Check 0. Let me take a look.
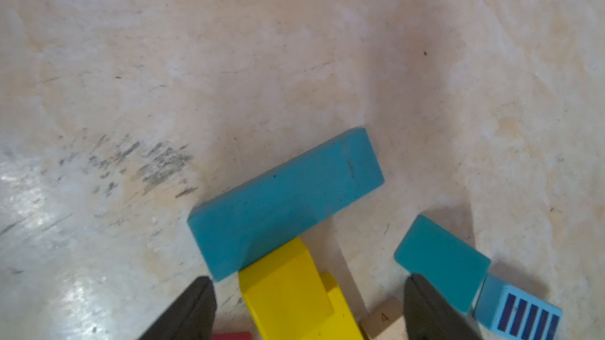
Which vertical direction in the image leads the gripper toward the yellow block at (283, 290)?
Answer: down
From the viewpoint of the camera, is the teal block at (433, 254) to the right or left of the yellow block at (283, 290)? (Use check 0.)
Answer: right
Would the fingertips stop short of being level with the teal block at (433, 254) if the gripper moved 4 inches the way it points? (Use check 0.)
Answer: Nope
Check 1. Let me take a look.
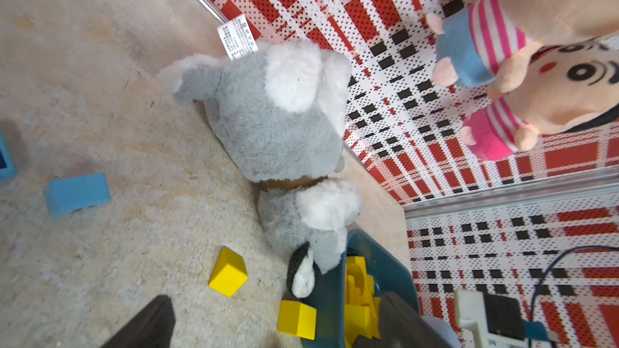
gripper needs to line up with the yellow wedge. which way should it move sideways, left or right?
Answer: left
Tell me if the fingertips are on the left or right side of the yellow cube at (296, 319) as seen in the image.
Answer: left
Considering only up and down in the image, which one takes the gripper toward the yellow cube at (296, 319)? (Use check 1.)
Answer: down
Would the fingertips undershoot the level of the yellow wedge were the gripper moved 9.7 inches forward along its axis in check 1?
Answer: Nope
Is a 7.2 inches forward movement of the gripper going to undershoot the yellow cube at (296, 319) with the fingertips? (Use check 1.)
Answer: Nope
